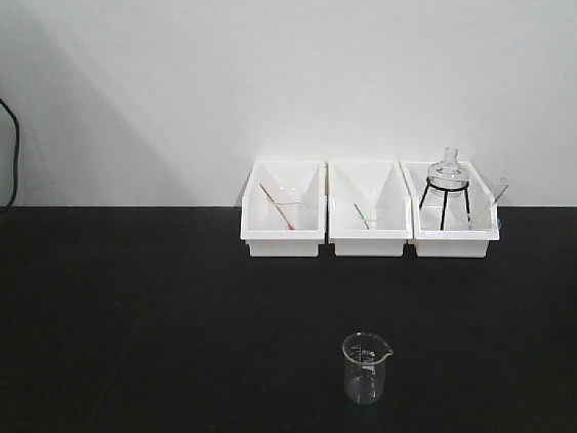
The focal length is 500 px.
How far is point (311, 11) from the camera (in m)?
0.98
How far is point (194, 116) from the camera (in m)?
1.06
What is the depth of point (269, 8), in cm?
98.0
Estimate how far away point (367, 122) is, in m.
1.07
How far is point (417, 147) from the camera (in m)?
1.09
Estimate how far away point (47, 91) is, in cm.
104.0
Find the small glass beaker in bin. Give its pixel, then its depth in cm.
(288, 196), 111.5 cm
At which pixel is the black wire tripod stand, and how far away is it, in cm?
(465, 188), 105.0 cm
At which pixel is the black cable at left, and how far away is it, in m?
(2, 102), 1.032 m
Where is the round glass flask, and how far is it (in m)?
(449, 179), 0.967 m
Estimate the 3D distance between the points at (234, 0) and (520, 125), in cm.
64.7
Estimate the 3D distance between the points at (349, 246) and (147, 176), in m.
0.50
